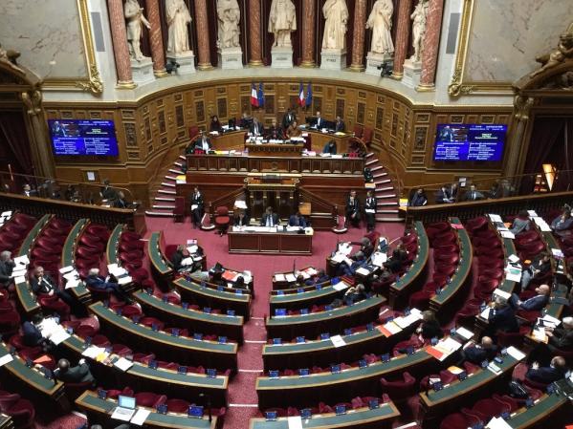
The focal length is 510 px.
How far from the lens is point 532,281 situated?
462 inches

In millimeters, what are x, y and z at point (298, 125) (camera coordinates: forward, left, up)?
(21110, -519, 3718)

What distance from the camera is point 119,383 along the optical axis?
9.31 m

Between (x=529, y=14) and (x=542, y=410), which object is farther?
(x=529, y=14)

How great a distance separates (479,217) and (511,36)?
552cm

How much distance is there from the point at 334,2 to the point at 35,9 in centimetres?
1087

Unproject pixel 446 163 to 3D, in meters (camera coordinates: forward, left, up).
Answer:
(17.10, -5.41, 1.72)

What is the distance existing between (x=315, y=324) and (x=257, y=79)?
12.9 meters

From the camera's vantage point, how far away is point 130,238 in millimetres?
14714

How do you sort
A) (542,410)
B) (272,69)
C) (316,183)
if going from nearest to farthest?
(542,410), (316,183), (272,69)

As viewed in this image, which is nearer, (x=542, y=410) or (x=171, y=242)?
(x=542, y=410)

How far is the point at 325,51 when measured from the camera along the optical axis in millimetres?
20736

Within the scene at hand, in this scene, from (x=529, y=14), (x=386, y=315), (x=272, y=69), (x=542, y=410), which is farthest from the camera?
(x=272, y=69)

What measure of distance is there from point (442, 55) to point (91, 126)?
458 inches

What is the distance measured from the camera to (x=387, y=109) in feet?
61.8

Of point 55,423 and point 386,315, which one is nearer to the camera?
point 55,423

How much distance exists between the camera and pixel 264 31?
70.6 ft

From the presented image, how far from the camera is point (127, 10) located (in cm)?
1734

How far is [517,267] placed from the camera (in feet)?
39.2

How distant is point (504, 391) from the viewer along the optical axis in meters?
9.02

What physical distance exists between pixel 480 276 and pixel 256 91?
479 inches

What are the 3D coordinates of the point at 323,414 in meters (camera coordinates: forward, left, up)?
(8.29, -0.61, -3.28)

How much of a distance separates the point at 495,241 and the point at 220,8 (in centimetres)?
1395
